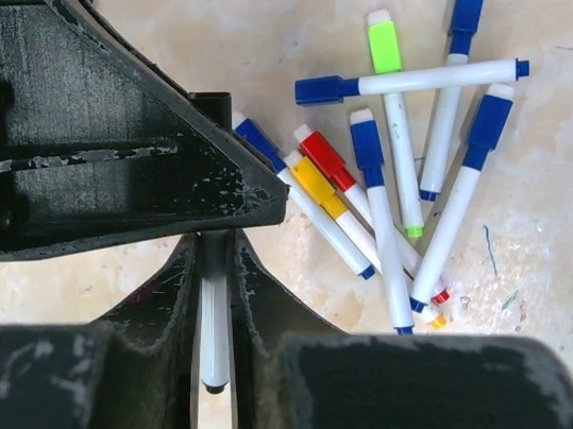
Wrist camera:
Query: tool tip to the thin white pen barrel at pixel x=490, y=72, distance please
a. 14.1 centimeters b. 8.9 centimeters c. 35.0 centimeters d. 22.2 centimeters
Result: a.
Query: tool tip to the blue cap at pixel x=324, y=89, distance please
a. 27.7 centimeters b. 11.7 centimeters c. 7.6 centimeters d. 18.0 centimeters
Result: b.
